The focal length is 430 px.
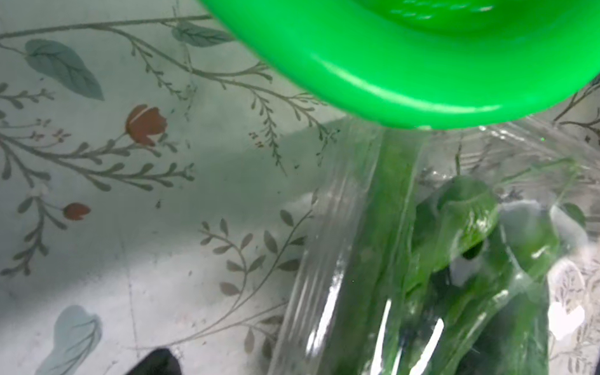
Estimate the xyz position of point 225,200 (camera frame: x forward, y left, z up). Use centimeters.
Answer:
(15.8, 2.4, -0.3)

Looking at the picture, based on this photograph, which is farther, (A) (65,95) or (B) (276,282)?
(B) (276,282)

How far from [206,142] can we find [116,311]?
0.181 ft

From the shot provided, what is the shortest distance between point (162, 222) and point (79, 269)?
2.5 centimetres

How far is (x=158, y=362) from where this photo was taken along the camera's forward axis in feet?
0.330

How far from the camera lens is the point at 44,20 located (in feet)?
0.456

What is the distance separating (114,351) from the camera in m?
0.153

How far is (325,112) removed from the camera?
0.165 m

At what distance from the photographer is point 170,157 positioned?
0.497ft

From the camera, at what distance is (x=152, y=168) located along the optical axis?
15.0cm

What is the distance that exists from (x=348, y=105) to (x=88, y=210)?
4.17 inches

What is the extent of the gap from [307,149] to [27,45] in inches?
3.53

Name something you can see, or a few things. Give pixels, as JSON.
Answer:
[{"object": "clear container", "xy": [304, 327]}]

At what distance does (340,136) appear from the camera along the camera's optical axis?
167 mm

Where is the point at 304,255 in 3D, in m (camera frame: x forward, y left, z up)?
(0.167, -0.003, -0.023)

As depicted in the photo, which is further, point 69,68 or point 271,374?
point 271,374

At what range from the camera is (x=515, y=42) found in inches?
3.00

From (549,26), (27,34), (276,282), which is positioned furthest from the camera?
(276,282)
